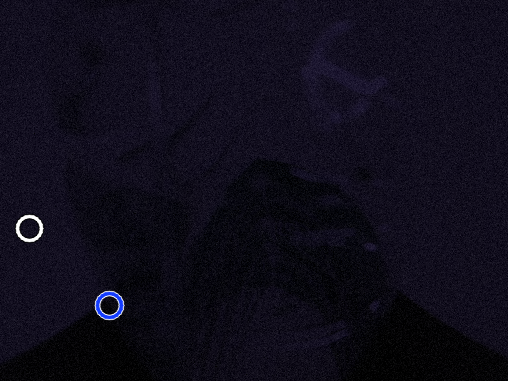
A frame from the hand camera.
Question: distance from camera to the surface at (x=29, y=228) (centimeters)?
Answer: ~24.4 cm.

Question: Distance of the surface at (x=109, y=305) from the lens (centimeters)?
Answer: ~8.5 cm.

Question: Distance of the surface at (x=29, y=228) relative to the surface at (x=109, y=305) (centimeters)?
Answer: ~19.4 cm.

